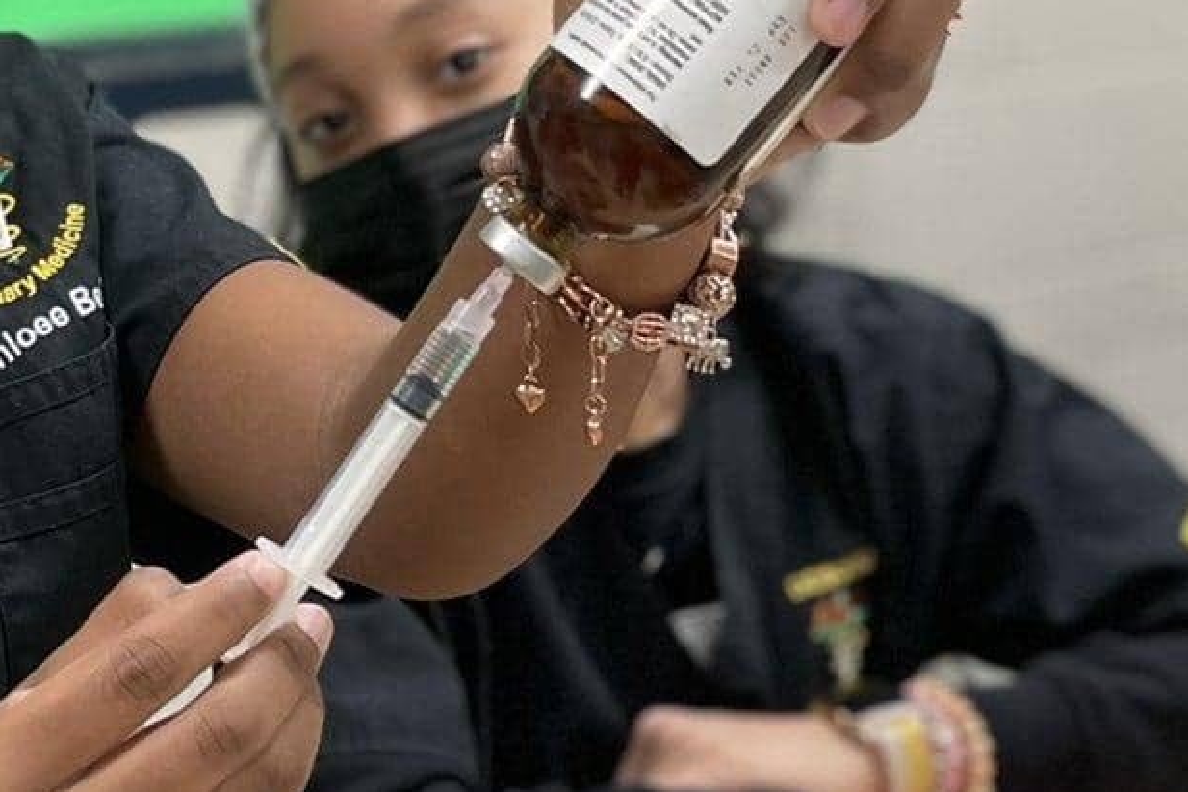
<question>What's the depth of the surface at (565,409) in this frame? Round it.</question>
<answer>Roughly 1.07 m.</answer>
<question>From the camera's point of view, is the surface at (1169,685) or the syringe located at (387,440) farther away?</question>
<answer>I'd go with the surface at (1169,685).</answer>
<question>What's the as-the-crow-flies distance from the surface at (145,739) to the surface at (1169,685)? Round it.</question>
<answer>It comes to 0.73 m.</answer>
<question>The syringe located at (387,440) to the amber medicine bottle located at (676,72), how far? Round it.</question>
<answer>I get 0.12 m.</answer>
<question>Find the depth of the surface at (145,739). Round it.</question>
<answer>I'd say 0.84 m.</answer>
